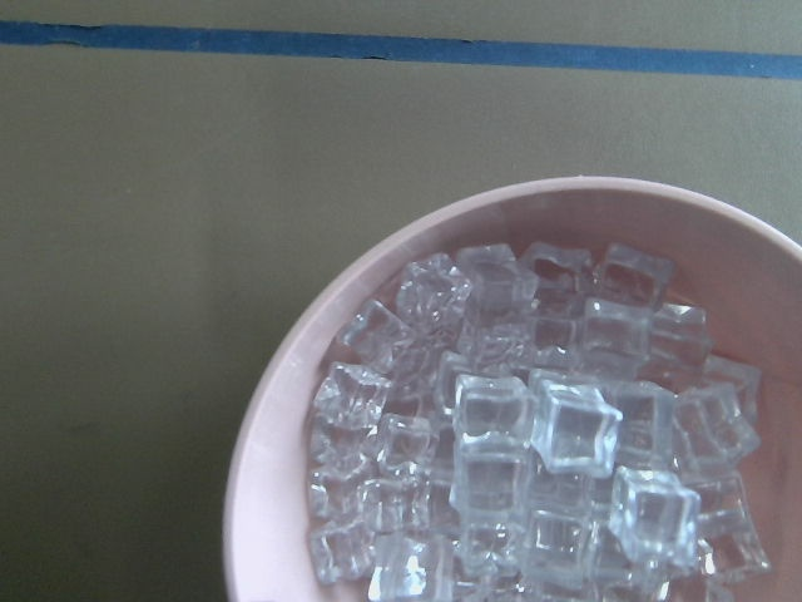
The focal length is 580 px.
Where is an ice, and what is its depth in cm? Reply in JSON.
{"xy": [656, 511], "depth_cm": 19.7}
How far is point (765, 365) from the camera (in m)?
0.21
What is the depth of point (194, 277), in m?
0.26
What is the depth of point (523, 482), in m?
0.21
